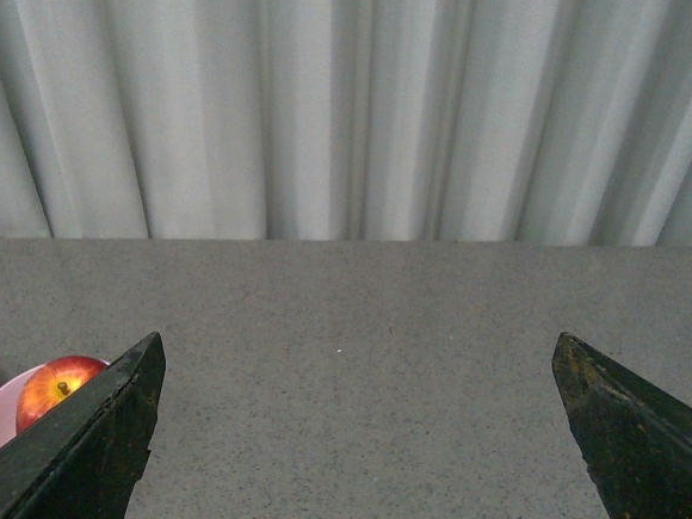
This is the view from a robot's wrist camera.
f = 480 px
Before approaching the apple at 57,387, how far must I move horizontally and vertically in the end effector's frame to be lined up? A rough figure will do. Left by 0.19m, then down by 0.19m.
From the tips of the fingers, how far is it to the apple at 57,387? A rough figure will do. 0.31m.
